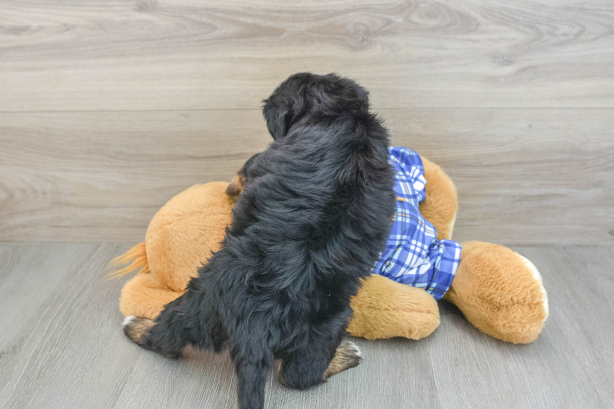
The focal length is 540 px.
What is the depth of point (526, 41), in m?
0.63
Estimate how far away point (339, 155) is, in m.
0.48
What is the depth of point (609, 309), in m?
0.62
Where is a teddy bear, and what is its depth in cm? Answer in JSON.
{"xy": [394, 276], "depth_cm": 58.6}
